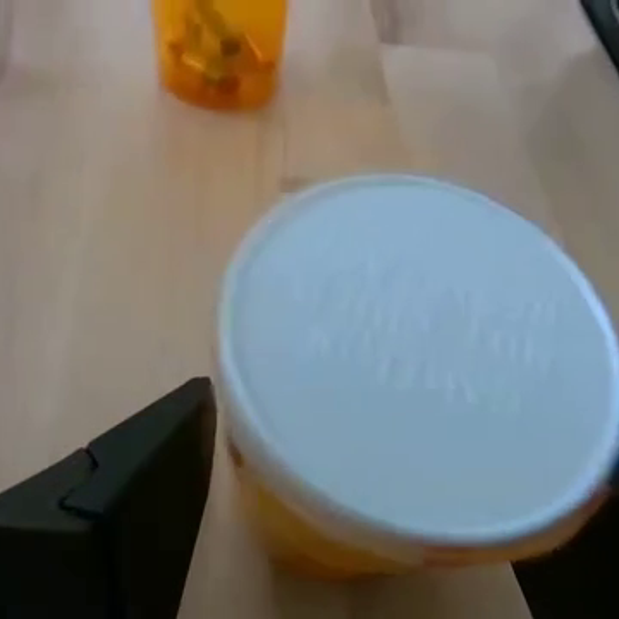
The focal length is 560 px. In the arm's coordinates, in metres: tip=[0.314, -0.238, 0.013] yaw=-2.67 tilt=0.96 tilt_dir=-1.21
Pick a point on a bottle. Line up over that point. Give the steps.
Bottle: pixel (217, 35)
Spot straight below the gripper: (350, 412)
Gap right in the picture ≈ -0.036 m
Gap up in the picture ≈ 0.108 m
Picture right, in the arm's axes = (cos(yaw), sin(yaw)) = (cos(-2.67), sin(-2.67)) = (-0.891, -0.454)
Picture up, in the arm's axes = (-sin(yaw), cos(yaw)) = (0.454, -0.891)
Move = gap right · picture right + gap up · picture up = -0.036 · (-0.891, -0.454) + 0.108 · (0.454, -0.891) = (0.081, -0.080) m
Target = tip + move = (0.314, -0.238) + (0.081, -0.080) = (0.395, -0.318) m
Length of the move = √(0.081² + (-0.080)²) = 0.114 m
Lined up already (within 0.02 m)? 0.114 ≥ 0.02, so no
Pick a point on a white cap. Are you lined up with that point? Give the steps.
White cap: pixel (423, 367)
Spot straight below the gripper: (350, 412)
Gap right in the picture ≈ -0.004 m
Gap up in the picture ≈ -0.016 m (measured in the arm's xy plane; from this camera angle, the point appears above the landing spot)
Picture right, in the arm's axes = (cos(yaw), sin(yaw)) = (cos(-2.67), sin(-2.67)) = (-0.891, -0.454)
Picture up, in the arm's axes = (-sin(yaw), cos(yaw)) = (0.454, -0.891)
Move = gap right · picture right + gap up · picture up = -0.004 · (-0.891, -0.454) + (-0.016) · (0.454, -0.891) = (-0.004, 0.016) m
Target = tip + move = (0.314, -0.238) + (-0.004, 0.016) = (0.310, -0.222) m
Length of the move = √((-0.004)² + 0.016²) = 0.016 m
Lined up (within 0.02 m)? 0.016 < 0.02, so yes
